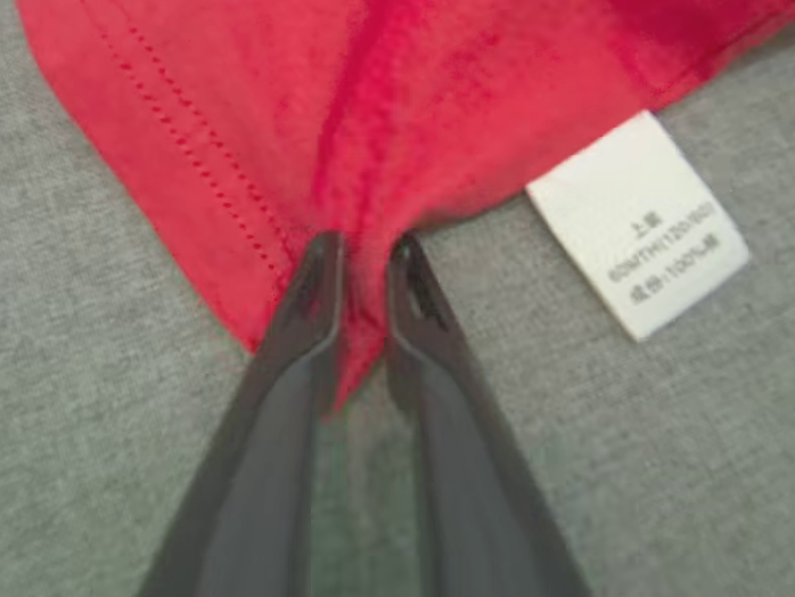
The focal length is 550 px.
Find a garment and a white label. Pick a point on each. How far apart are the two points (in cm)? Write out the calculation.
Garment: at (354, 16), depth ≈ 10.6 cm
White label: at (644, 227), depth ≈ 9.4 cm
Difference across the image ≈ 6.4 cm
Depth difference = 10.6 - 9.4 = 1.2 cm
Total distance = √(difference across the image² + depth difference²) = √(6.4² + 1.2²) = 6.5 cm
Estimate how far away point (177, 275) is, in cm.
9.4
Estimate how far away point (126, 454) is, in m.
0.09
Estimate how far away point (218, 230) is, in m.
0.10
